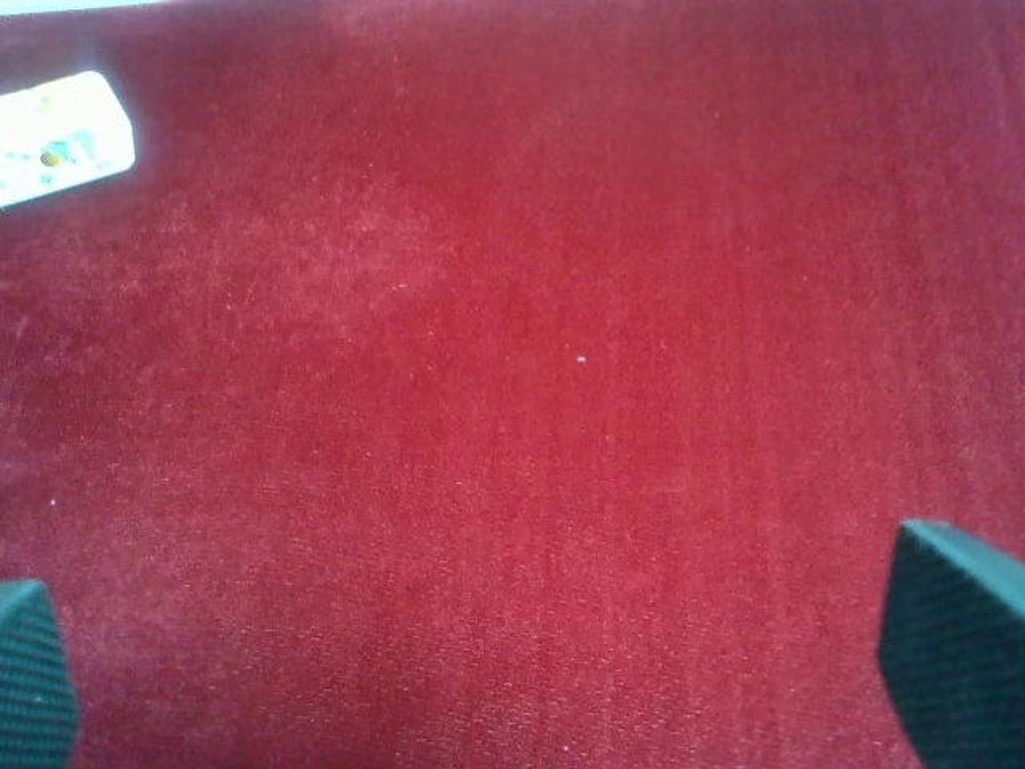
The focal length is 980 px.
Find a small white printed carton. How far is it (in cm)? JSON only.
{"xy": [63, 140], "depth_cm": 53.3}
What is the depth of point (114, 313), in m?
0.488
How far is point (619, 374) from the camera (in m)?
0.436
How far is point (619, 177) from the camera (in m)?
0.504
